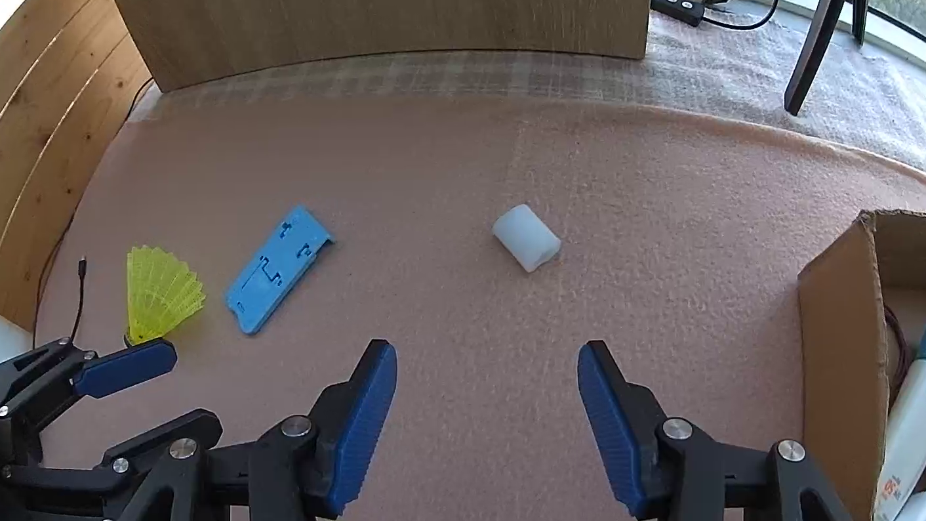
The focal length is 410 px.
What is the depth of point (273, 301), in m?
0.203
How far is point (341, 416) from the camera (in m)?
0.080
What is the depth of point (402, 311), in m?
0.194
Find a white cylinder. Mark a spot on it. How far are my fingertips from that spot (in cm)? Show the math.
Where the fingertips would meet: pixel (488, 356), depth ≈ 12.9 cm
White cylinder: pixel (524, 238), depth ≈ 18.9 cm
Ahead = object depth - fingertip depth = 18.9 - 12.9 = 6.0 cm
Right of the fingertips ≈ 1.7 cm
Down from the fingertips ≈ -3.9 cm
Total distance = √(ahead² + right² + down²) = √(6.0² + 1.7² + (-3.9)²) = 7.4 cm
